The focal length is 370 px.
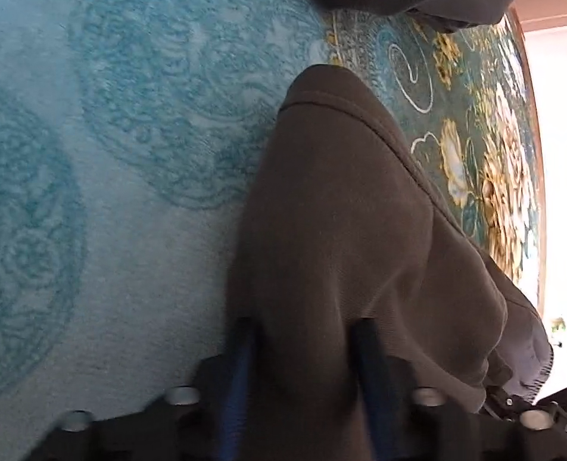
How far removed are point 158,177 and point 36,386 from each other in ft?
0.271

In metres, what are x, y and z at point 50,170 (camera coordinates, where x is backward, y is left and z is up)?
(-0.097, 0.073, 0.019)

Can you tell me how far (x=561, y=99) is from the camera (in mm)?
1919

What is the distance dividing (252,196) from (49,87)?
82mm

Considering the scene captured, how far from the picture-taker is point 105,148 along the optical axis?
111 millimetres

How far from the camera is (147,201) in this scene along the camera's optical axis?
0.121 m

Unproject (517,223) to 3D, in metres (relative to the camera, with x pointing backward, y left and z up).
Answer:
(-0.555, -0.413, 0.012)

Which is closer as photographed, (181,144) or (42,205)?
(42,205)

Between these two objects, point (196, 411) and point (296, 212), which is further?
point (296, 212)

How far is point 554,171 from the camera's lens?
74.78 inches

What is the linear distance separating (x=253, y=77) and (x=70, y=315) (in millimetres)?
124

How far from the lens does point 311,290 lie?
109 mm

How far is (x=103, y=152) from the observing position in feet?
0.361

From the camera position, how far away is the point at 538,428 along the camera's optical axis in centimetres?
6.2

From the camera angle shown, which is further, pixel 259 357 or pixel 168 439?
pixel 259 357

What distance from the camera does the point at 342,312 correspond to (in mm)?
114

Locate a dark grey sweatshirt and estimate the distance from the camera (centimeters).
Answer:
(341, 215), 11.8 centimeters

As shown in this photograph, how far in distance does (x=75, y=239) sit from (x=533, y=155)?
41.60 inches
